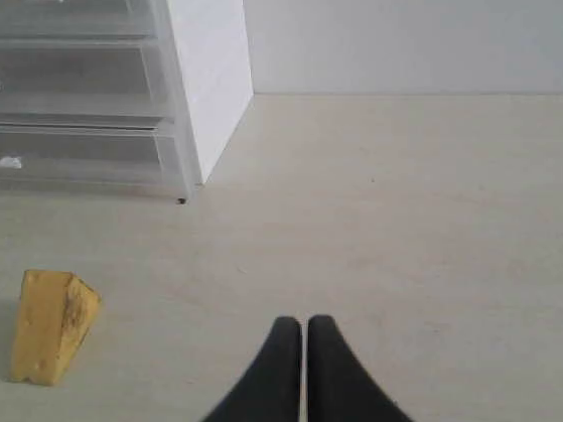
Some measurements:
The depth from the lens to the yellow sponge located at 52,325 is 31.9 centimeters.
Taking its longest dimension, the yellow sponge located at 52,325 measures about 7.2 centimeters.
